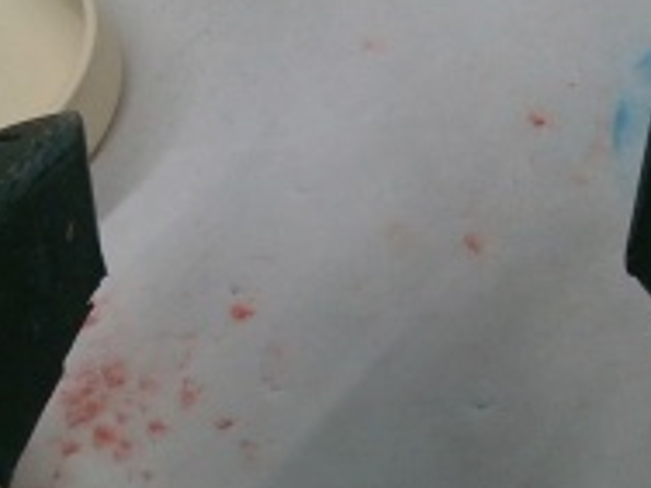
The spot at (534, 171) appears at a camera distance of 0.14 meters.
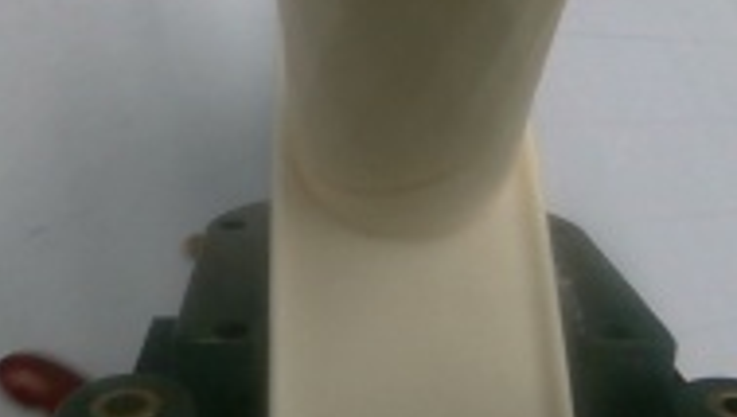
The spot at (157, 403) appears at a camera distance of 0.07 meters.
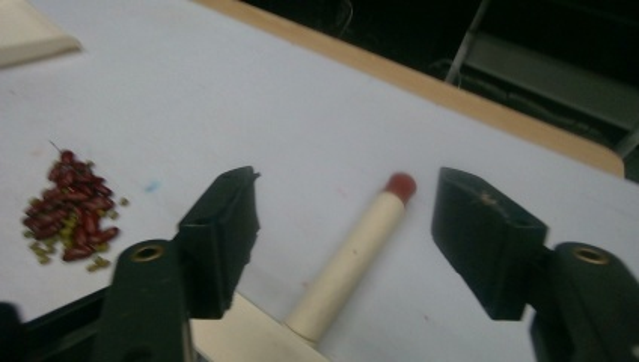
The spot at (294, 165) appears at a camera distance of 0.27 meters.
